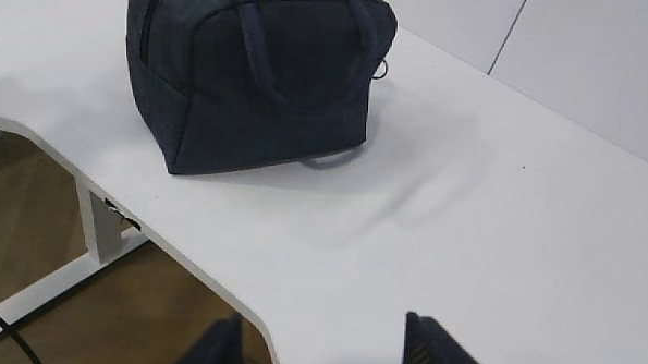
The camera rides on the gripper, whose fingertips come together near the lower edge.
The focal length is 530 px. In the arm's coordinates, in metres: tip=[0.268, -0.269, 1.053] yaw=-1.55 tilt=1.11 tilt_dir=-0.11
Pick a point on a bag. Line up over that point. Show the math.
Bag: at (243, 82)
Where the gripper would land: below the picture
Gap right in the picture ≈ -0.015 m
Gap up in the picture ≈ 0.320 m
Picture right, in the arm's axes = (cos(yaw), sin(yaw)) = (cos(-1.55), sin(-1.55)) = (0.021, -1.000)
Picture up, in the arm's axes = (-sin(yaw), cos(yaw)) = (1.000, 0.021)
Move = gap right × picture right + gap up × picture up = -0.015 × (0.021, -1.000) + 0.320 × (1.000, 0.021) = (0.320, 0.022) m
Goal = tip + move = (0.268, -0.269) + (0.320, 0.022) = (0.588, -0.247) m
Distance to move = √(0.320² + 0.022²) = 0.321 m
Lined up to begin with (within 0.02 m)? 0.321 ≥ 0.02, so no
